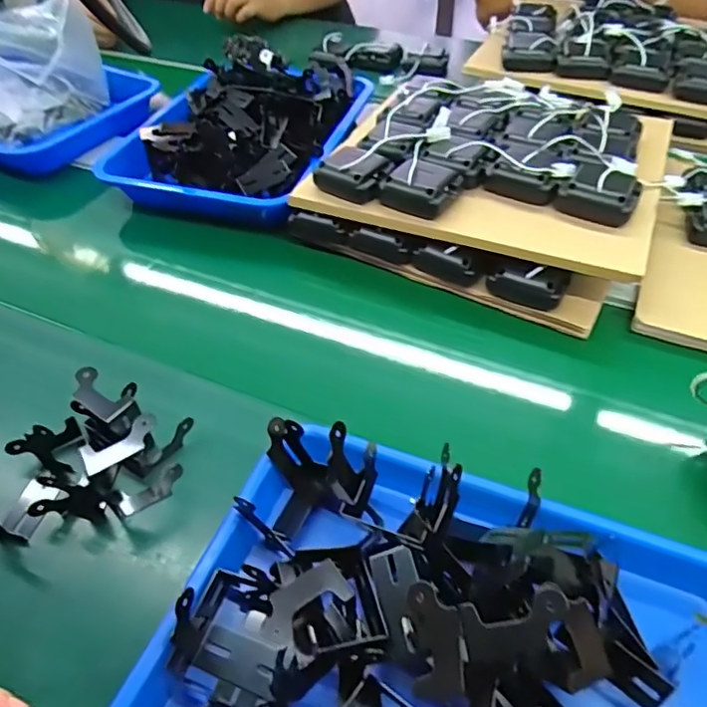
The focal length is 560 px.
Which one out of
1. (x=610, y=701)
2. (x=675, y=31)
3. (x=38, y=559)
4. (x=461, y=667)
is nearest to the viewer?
(x=461, y=667)

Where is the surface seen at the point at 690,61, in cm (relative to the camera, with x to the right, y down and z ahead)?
(44.8, -38.9, 74.0)

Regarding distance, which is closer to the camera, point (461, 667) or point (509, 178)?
point (461, 667)

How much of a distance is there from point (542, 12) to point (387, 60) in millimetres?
250

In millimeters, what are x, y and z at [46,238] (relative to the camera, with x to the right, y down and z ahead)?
(-476, -178, 862)

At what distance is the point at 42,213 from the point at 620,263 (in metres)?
0.791

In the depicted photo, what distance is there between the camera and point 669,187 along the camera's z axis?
590mm

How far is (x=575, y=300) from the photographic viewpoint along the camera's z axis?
536 millimetres

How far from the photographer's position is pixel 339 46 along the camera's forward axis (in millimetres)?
1029

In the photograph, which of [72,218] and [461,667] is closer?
[461,667]

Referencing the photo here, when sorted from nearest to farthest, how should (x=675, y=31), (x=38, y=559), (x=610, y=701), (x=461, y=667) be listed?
(x=461, y=667) < (x=610, y=701) < (x=38, y=559) < (x=675, y=31)

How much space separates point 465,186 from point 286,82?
12.73 inches

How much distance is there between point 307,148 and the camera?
26.25 inches

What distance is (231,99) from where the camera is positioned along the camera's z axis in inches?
26.68

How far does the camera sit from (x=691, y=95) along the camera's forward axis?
0.731 metres

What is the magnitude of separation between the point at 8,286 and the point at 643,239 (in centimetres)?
84.0

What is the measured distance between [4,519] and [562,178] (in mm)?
564

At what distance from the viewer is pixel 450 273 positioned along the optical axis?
0.555 metres

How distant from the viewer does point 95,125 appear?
79.0 cm

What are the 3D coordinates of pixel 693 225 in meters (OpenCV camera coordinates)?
(0.363, -0.136, 0.594)

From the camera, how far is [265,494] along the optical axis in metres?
0.393

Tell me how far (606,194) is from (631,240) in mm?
50
